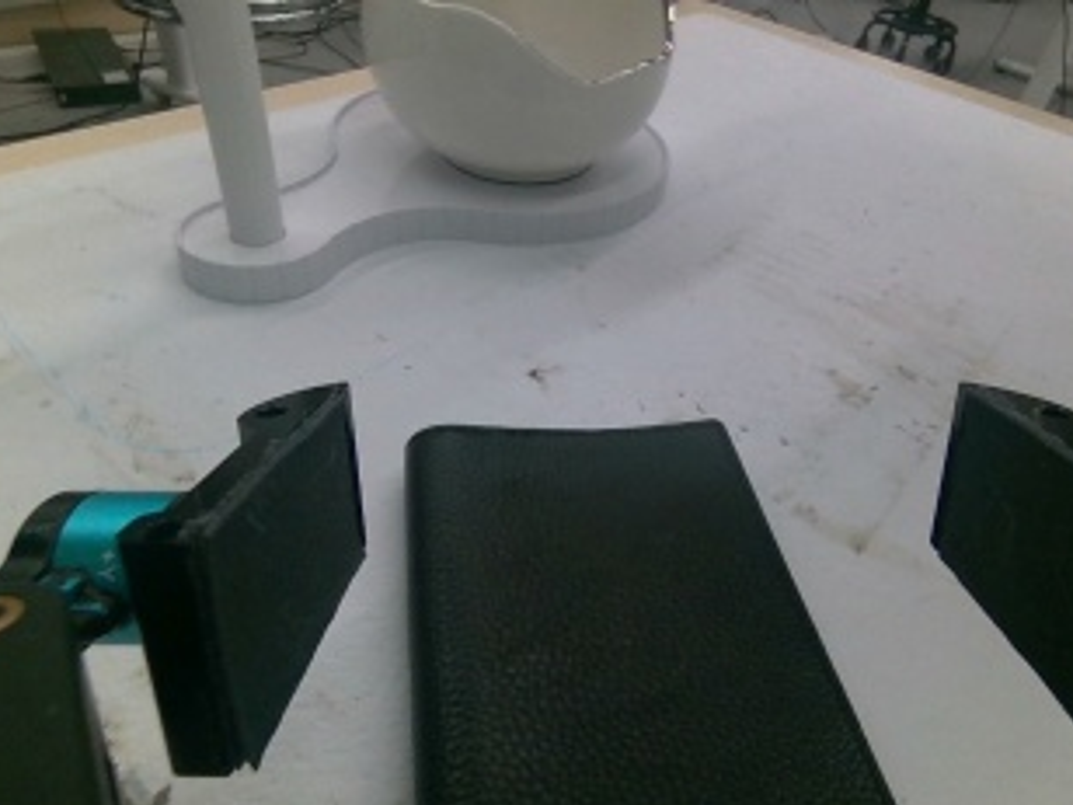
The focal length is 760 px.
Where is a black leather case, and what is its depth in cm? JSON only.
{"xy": [628, 705], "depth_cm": 16.1}
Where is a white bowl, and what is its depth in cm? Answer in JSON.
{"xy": [517, 78], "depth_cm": 29.4}
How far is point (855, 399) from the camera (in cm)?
28.2
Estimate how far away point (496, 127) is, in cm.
31.1
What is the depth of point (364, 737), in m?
0.168
